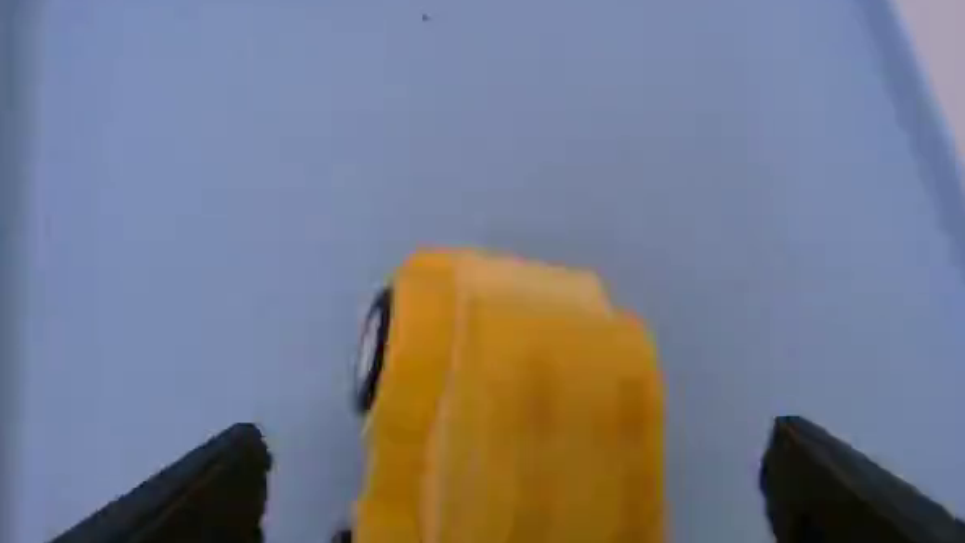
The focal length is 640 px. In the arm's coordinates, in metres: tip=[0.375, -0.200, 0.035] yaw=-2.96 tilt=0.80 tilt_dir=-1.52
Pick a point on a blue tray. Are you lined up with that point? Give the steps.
Blue tray: at (561, 67)
Where the gripper would land if lowered vertically: (483, 452)
Gap right in the image ≈ 0.023 m
Gap up in the image ≈ 0.115 m
Image right, in the arm's axes = (cos(yaw), sin(yaw)) = (cos(-2.96), sin(-2.96)) = (-0.984, -0.181)
Image up, in the arm's axes = (-sin(yaw), cos(yaw)) = (0.181, -0.984)
Move = gap right × image right + gap up × image up = 0.023 × (-0.984, -0.181) + 0.115 × (0.181, -0.984) = (-0.002, -0.117) m
Goal = tip + move = (0.375, -0.200) + (-0.002, -0.117) = (0.373, -0.317) m
Distance to move = √((-0.002)² + (-0.117)²) = 0.117 m
Lined up (within 0.02 m)? 0.117 ≥ 0.02, so no
